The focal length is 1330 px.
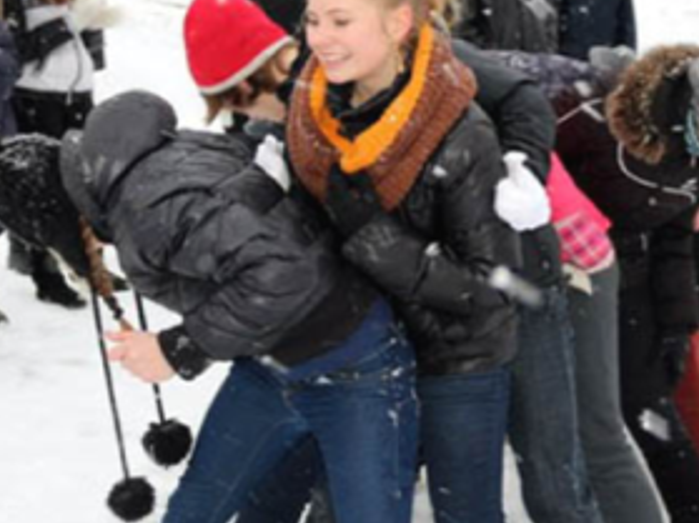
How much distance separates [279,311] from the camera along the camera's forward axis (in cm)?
264

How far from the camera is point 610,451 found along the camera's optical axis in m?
3.55

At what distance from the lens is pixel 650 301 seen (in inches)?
150

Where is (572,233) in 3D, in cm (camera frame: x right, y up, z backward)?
(56, 7, -337)

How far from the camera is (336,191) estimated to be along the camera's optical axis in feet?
9.45

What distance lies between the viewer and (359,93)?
114 inches

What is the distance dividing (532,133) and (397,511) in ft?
3.06

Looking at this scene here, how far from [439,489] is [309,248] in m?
0.70

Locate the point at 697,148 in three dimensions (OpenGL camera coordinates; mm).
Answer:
(941, 306, -3624)

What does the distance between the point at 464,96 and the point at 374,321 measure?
525mm

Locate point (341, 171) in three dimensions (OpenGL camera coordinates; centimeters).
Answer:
(-2, 20, -287)

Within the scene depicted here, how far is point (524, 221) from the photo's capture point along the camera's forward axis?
2.84 metres

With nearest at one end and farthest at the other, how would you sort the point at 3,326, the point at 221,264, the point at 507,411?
the point at 221,264 < the point at 507,411 < the point at 3,326

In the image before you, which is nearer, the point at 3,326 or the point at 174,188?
the point at 174,188

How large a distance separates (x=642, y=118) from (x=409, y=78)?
1.00m

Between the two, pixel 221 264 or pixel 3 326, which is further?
pixel 3 326

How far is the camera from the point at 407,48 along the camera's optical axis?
115 inches

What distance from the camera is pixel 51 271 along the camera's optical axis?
6.67 meters

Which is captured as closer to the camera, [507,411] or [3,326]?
[507,411]

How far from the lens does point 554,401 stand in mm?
3253

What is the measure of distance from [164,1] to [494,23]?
14.0 m

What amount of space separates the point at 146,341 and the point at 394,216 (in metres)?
0.60

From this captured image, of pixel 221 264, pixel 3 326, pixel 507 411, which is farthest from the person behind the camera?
pixel 3 326
